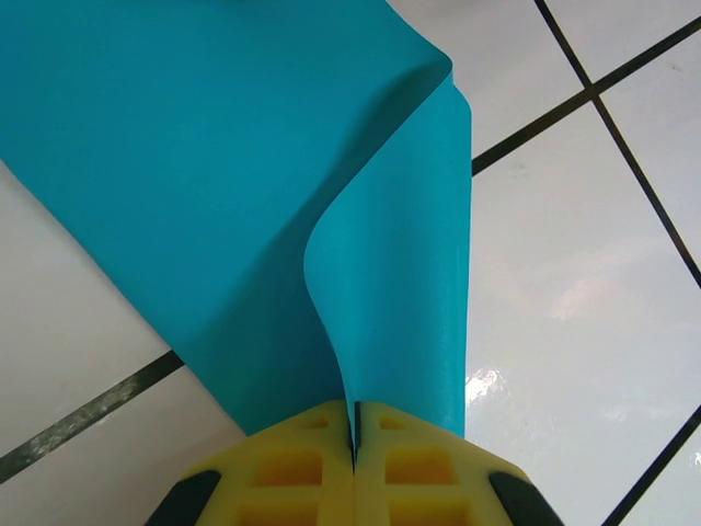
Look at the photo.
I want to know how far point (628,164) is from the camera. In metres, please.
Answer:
0.136 metres
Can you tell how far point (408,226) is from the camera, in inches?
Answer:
4.1 inches
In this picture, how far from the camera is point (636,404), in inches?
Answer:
4.9 inches
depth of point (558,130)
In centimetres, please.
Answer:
12.9 centimetres
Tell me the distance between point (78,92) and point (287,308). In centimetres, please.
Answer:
6.1 centimetres
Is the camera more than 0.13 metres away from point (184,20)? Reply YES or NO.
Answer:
NO
